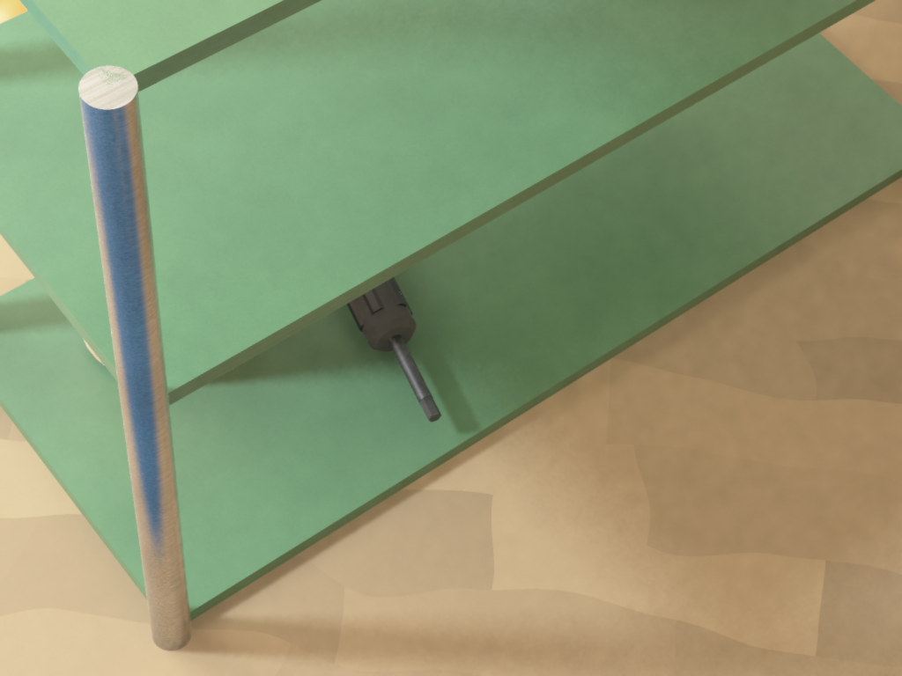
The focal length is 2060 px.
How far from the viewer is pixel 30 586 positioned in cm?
86.8

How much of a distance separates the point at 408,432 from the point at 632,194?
177mm

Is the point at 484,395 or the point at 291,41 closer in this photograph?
the point at 291,41

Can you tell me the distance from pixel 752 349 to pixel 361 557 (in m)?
0.21

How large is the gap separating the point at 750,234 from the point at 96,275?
36.4cm

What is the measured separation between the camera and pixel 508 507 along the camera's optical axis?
903 millimetres

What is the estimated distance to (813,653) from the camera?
34.28 inches

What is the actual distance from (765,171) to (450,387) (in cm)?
20.5

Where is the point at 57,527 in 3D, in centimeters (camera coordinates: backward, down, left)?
(-88.5, 8.1, 16.9)

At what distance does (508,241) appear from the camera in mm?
978

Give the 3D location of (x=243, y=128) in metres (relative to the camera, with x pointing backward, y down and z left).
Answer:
(-0.793, -0.080, 0.080)

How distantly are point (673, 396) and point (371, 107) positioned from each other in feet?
0.74

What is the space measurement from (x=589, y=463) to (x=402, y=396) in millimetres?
89

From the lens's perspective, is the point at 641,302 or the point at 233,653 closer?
the point at 233,653

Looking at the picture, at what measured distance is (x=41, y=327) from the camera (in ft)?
3.06

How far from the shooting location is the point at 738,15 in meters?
0.84

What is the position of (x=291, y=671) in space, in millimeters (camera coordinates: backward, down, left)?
(-852, 138, 66)

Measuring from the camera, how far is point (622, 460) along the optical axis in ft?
3.02

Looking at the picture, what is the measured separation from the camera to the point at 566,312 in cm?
95.6

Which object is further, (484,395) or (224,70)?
(484,395)

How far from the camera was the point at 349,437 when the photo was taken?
2.985ft
